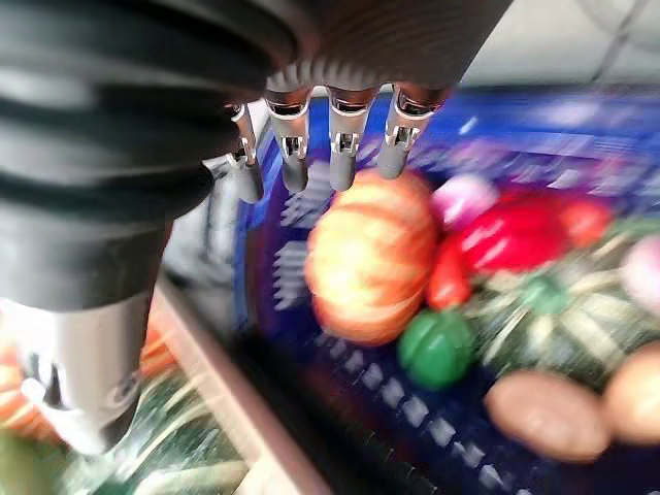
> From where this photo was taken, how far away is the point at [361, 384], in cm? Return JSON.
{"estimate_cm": 35.3}
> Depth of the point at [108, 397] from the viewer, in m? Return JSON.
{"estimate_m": 0.068}
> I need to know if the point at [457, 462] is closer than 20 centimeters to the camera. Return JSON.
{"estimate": false}
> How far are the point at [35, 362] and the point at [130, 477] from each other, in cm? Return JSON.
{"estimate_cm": 26.9}
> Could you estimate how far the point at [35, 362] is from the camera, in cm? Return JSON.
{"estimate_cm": 5.6}
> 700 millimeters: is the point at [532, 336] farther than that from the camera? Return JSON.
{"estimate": false}
